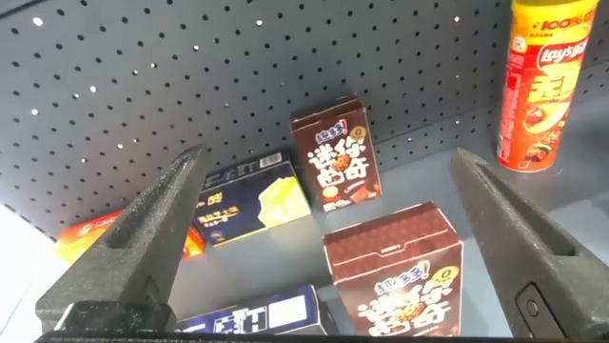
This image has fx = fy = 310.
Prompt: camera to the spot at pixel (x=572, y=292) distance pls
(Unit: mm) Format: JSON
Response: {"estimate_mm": 61}

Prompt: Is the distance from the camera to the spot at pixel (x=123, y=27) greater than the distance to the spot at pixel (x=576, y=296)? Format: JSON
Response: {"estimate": true}

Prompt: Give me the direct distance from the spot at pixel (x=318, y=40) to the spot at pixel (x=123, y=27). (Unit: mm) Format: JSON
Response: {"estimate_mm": 206}

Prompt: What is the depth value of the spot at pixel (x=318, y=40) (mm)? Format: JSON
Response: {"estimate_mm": 360}

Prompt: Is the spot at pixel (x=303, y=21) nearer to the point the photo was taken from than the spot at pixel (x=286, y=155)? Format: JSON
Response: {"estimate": true}

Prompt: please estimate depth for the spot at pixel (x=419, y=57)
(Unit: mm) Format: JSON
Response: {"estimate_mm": 391}

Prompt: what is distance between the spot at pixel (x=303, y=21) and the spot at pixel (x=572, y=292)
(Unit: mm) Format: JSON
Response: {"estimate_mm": 349}

